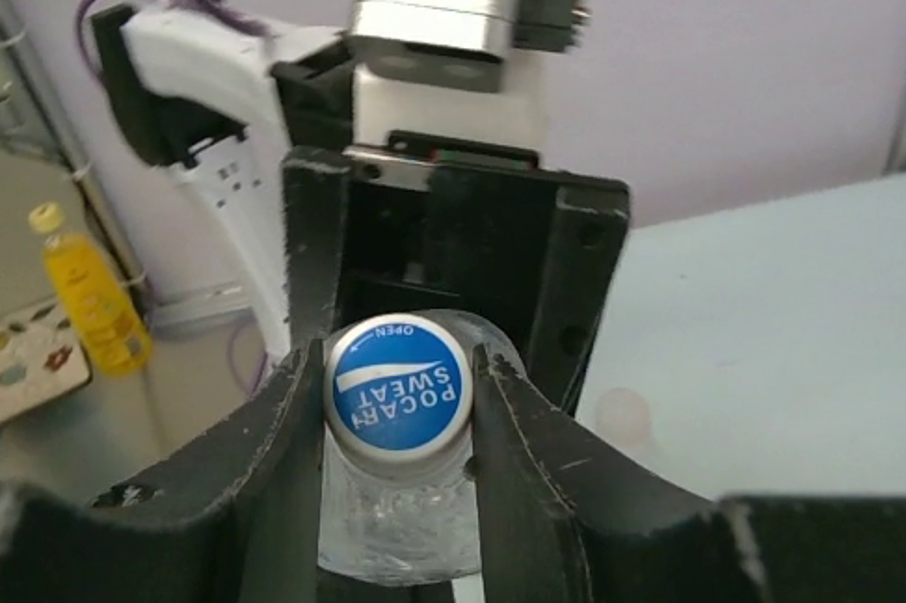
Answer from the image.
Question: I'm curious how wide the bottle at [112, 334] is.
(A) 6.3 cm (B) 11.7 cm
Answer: (A) 6.3 cm

